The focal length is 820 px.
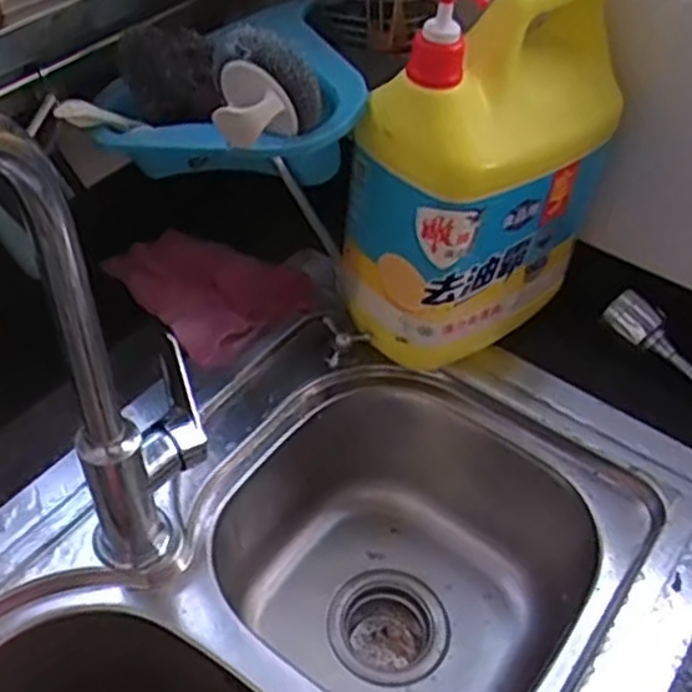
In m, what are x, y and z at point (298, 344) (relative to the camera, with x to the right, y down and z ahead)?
(-0.043, -0.002, 0.737)

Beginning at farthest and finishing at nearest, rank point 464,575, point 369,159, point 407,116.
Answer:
point 464,575, point 369,159, point 407,116

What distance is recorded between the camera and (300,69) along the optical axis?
54.6 centimetres

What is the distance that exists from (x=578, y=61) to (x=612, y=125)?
0.237 ft

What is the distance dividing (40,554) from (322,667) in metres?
0.284

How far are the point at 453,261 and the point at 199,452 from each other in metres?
0.233

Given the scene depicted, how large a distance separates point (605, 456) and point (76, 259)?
0.468m

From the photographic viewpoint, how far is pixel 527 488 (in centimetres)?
73.0

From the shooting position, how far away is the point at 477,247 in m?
0.614

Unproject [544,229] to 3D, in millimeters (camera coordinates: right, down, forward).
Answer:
(157, -92, 653)

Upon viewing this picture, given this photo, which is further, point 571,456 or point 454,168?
point 571,456

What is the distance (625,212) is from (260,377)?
42.1 centimetres

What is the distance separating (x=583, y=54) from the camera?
0.575 metres

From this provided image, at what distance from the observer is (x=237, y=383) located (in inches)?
28.26

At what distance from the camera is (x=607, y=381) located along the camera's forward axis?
767mm

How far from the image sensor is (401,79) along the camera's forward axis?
562mm

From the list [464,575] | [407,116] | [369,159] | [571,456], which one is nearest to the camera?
[407,116]

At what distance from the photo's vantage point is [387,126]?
0.576 metres

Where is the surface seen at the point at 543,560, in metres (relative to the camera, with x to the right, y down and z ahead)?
(0.181, 0.198, 0.750)

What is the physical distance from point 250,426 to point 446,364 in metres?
0.182

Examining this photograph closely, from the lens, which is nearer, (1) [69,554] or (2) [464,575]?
(1) [69,554]

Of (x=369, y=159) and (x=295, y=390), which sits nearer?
(x=369, y=159)

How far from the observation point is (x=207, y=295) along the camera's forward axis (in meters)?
0.767
